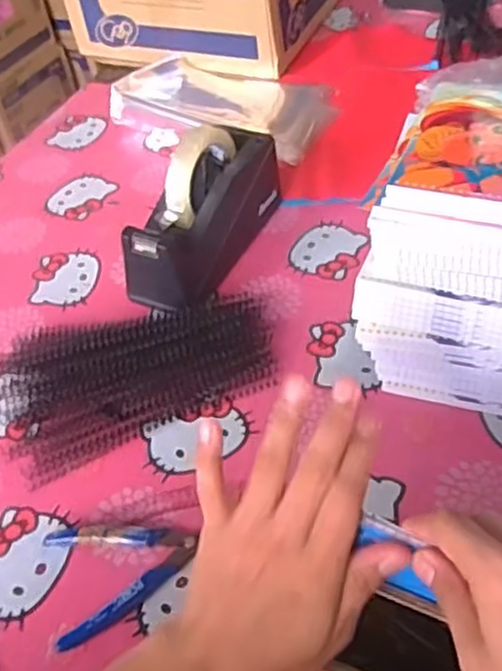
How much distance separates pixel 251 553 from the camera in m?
0.381

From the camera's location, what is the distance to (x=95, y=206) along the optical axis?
86.8cm

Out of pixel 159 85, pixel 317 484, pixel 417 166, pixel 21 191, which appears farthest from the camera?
pixel 159 85

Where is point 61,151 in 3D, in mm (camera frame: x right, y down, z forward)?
(-256, -249, 969)

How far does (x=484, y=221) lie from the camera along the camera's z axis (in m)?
0.489

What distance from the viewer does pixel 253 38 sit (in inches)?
38.61

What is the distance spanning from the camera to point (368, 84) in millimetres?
968

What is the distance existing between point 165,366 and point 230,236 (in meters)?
0.158

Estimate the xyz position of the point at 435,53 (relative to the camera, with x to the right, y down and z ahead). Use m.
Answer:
(0.265, -0.404, 1.001)

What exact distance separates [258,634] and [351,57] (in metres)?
0.871

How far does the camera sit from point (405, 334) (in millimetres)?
570

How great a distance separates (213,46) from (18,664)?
0.837 m

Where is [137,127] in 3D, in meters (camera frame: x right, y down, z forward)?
(-0.152, -0.278, 0.955)

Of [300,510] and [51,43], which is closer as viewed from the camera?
[300,510]

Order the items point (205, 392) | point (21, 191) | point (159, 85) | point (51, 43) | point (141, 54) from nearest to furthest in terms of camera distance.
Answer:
point (205, 392), point (21, 191), point (159, 85), point (141, 54), point (51, 43)

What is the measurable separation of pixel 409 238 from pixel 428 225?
18 mm

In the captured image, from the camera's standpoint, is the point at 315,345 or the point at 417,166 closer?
the point at 417,166

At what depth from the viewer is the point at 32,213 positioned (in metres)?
0.872

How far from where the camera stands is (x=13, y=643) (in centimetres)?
52.7

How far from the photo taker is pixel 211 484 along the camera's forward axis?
1.268ft

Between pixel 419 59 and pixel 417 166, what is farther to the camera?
pixel 419 59

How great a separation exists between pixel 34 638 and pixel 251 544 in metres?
0.232

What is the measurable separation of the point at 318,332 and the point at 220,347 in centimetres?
9.4
